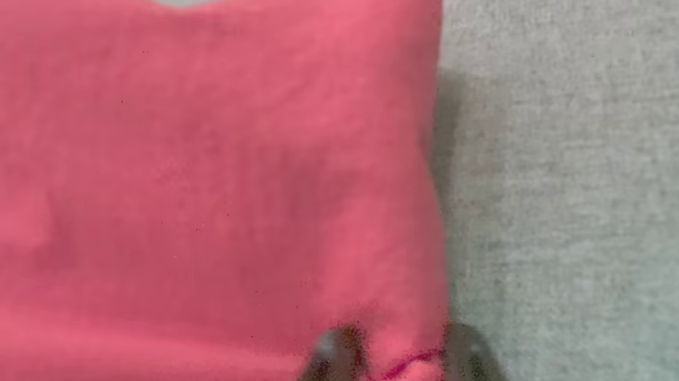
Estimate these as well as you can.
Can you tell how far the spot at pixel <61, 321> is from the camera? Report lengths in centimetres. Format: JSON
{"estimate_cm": 9.8}
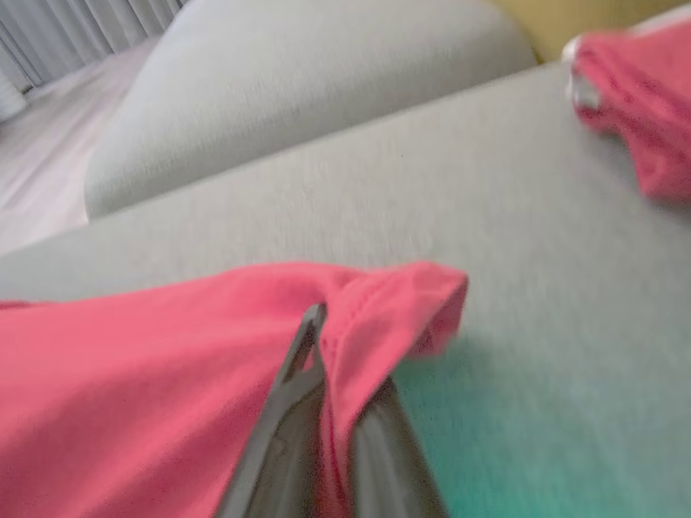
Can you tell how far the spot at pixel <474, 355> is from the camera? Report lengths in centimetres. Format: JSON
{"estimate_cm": 13.1}
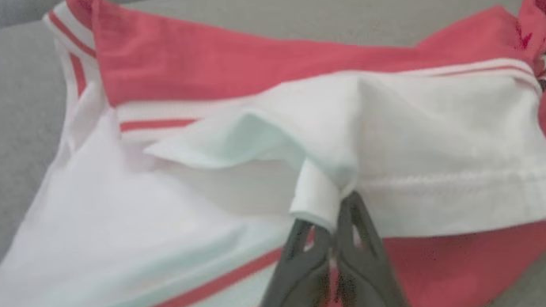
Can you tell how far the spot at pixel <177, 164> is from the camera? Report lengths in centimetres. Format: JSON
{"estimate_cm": 13.7}
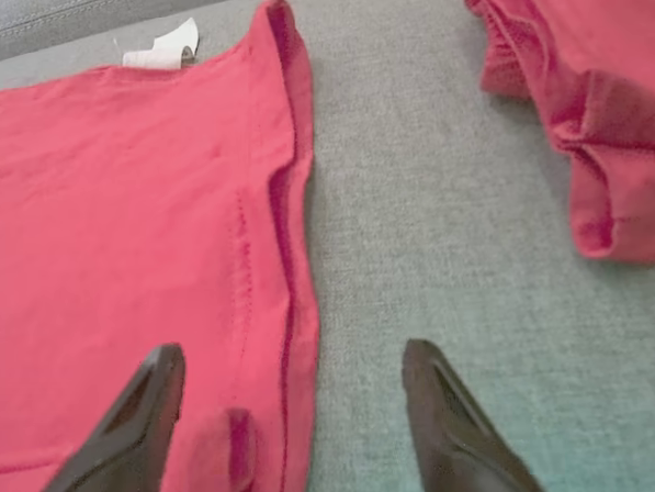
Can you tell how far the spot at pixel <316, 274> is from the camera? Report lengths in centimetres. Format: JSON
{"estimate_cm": 14.9}
